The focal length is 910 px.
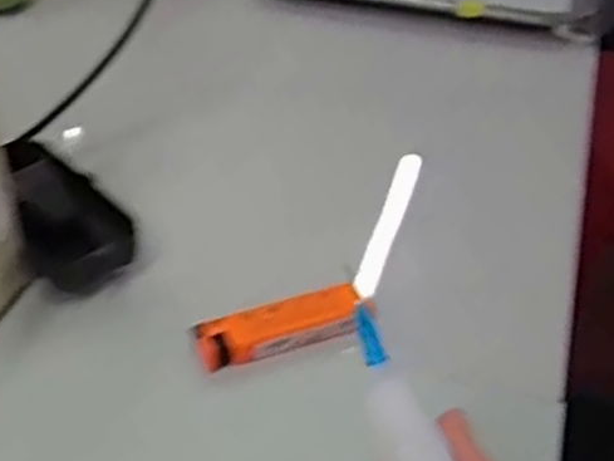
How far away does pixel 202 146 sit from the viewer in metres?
0.767

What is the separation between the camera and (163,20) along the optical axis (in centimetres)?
73.4

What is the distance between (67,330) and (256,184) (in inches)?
13.42

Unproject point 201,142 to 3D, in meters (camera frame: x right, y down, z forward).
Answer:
(-0.089, -0.074, 0.765)

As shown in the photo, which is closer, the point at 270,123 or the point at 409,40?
the point at 409,40

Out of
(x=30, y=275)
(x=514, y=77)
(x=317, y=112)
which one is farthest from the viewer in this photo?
(x=317, y=112)

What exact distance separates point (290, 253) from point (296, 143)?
0.314 feet

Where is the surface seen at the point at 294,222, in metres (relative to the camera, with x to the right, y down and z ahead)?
(-0.010, -0.006, 0.754)

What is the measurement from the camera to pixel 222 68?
732mm

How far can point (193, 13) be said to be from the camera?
2.367ft

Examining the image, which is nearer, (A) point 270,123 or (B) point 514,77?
(B) point 514,77

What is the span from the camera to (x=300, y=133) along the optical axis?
723 millimetres

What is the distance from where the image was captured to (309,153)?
72.7 centimetres

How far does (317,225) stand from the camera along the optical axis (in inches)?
29.35

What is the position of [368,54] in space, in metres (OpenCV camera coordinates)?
(0.045, -0.130, 0.672)

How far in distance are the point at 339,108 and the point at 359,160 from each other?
0.043 meters

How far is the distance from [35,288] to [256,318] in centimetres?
10.7

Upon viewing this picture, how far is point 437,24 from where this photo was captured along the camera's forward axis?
647 millimetres

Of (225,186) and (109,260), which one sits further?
(225,186)

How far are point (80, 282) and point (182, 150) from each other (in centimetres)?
35.6

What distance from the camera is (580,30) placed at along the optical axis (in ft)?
2.158

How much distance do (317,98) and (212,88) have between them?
0.311 ft

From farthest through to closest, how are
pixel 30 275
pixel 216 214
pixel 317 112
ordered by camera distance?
pixel 216 214
pixel 317 112
pixel 30 275
